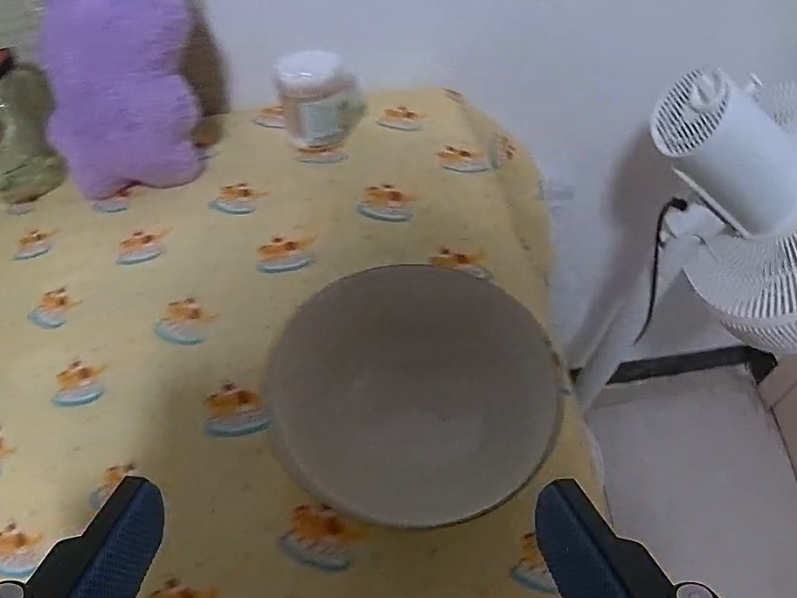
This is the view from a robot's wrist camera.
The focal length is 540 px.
Tell me if the bowl is wider than 8 centimetres. True or false?
Answer:
True
